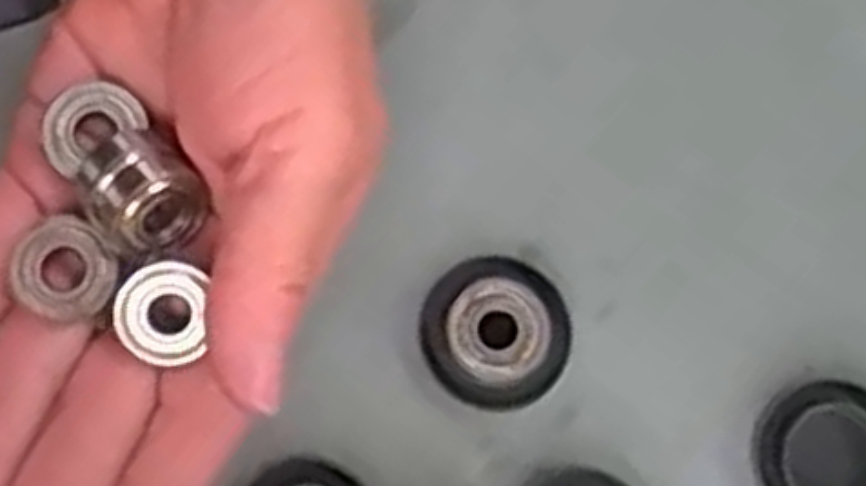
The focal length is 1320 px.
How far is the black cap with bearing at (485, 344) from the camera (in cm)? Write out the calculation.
Edge pixels: (497, 255), (497, 413)
Actual size ~ 3.4 cm
Apparent size = 413 - 255 = 158 px
Distance = focal length * actual size / apparent size = 1320 * 3.4 / 158 = 28.4 cm
